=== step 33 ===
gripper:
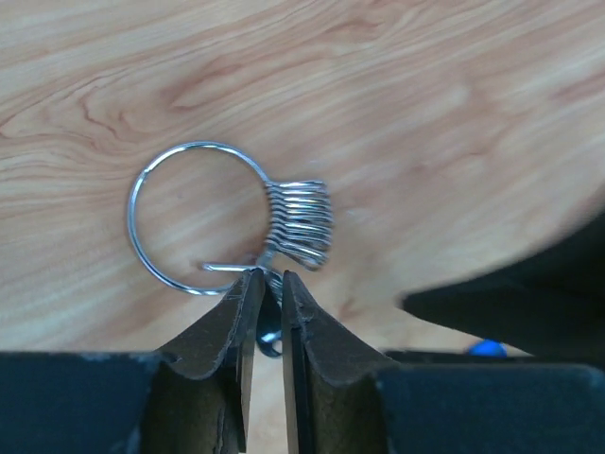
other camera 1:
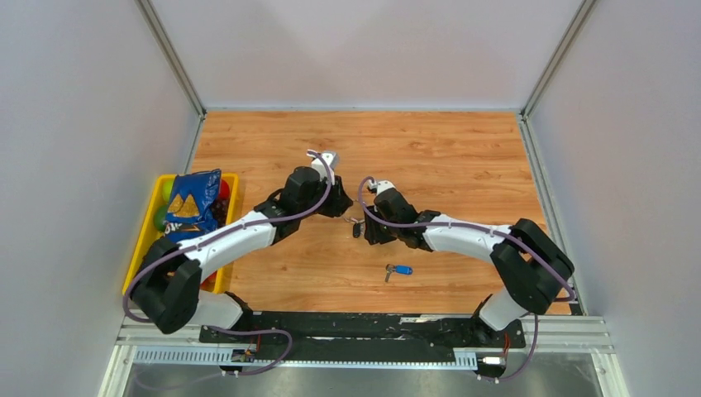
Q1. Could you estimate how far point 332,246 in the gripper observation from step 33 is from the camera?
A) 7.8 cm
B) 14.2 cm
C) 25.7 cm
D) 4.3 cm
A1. C

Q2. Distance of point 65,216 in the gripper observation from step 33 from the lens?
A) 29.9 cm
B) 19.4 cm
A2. B

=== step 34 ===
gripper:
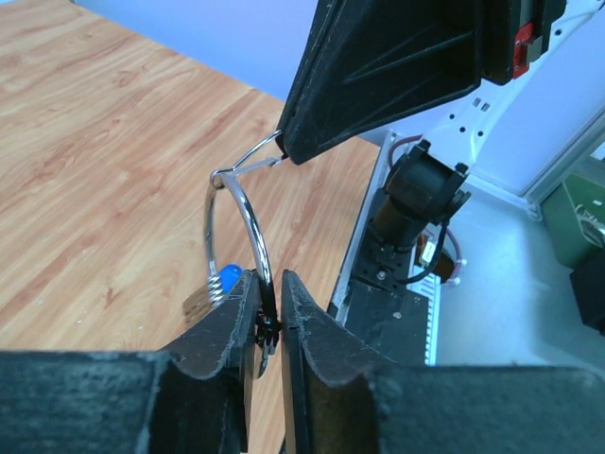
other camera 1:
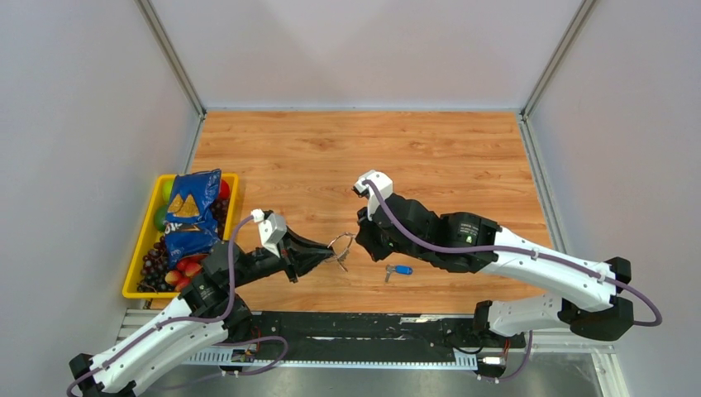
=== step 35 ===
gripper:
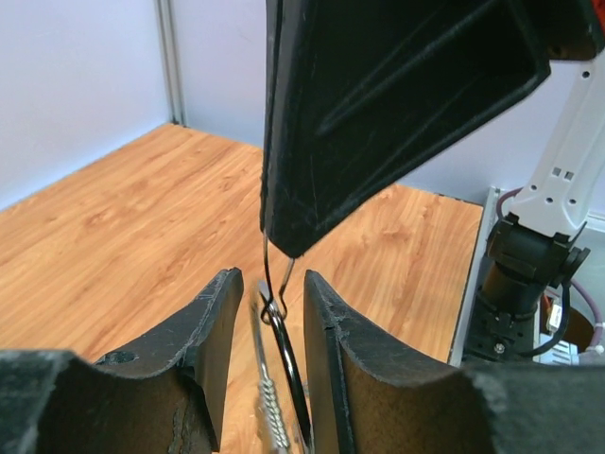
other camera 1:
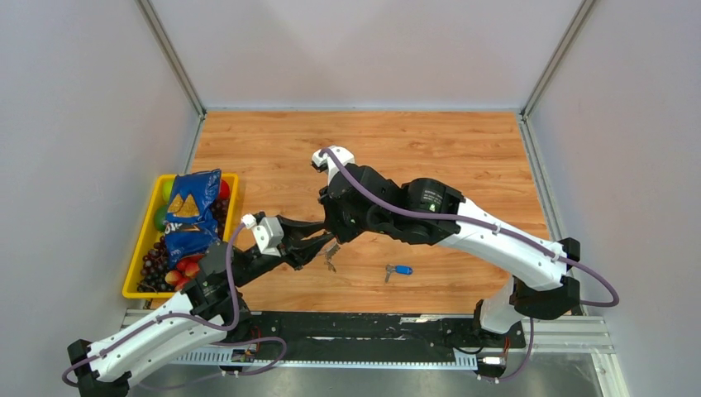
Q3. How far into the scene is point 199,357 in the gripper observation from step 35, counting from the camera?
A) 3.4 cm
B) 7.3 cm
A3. B

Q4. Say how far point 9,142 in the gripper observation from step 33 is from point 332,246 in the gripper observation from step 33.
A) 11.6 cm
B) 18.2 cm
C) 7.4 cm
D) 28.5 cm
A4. B

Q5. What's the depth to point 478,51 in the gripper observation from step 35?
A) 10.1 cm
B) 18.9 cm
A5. A

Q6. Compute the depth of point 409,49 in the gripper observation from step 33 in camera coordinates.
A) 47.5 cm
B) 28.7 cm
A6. B

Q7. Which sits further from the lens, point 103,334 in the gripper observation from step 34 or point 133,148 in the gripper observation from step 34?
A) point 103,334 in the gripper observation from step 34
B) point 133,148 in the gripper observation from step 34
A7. B

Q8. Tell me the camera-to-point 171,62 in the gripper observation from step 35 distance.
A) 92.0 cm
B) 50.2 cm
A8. A

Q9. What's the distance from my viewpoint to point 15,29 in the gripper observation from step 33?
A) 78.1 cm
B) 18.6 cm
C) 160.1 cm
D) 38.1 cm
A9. B

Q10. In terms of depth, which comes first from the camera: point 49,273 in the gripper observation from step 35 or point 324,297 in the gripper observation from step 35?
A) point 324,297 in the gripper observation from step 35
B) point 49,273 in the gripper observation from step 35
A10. A

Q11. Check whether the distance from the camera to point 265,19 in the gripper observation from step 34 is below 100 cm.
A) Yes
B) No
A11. A

